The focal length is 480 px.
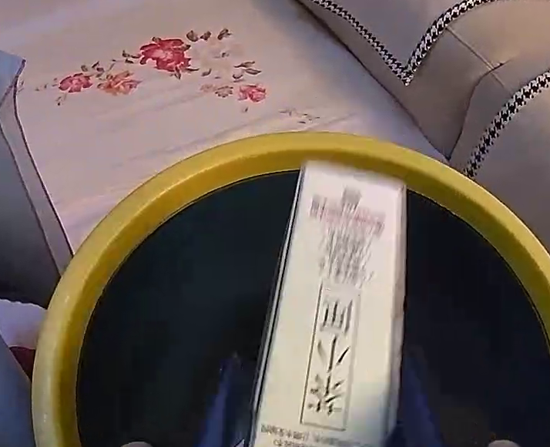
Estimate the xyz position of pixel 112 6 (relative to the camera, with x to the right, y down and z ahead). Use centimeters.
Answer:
(-44.4, -58.5, 113.4)

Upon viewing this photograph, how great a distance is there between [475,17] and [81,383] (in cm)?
78.7

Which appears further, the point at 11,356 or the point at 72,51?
the point at 72,51

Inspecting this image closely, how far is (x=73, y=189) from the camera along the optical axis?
79.2cm

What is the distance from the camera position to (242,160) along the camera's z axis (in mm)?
217

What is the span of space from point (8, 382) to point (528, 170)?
68.2cm

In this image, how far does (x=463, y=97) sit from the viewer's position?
730 mm

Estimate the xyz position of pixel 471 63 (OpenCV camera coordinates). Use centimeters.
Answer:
(31.7, -26.7, 69.8)

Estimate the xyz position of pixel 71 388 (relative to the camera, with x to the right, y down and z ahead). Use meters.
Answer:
(-0.080, 0.062, 0.163)

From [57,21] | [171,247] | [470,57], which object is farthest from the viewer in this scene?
[57,21]

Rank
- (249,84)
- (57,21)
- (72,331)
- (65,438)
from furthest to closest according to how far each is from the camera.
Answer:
(57,21), (249,84), (72,331), (65,438)

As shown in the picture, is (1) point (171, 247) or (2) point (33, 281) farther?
(2) point (33, 281)

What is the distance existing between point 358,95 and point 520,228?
2.598 feet

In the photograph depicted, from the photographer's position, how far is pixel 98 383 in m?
0.180

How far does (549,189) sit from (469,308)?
484 mm

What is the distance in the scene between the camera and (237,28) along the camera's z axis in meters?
1.077

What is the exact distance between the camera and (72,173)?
0.812 metres

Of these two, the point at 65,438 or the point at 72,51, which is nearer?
the point at 65,438

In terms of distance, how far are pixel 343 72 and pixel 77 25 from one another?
69.7cm

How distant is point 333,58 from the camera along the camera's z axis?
101.7 cm

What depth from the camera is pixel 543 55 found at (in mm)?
671

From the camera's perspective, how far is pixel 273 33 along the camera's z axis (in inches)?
41.92

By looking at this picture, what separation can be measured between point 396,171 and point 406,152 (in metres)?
0.011
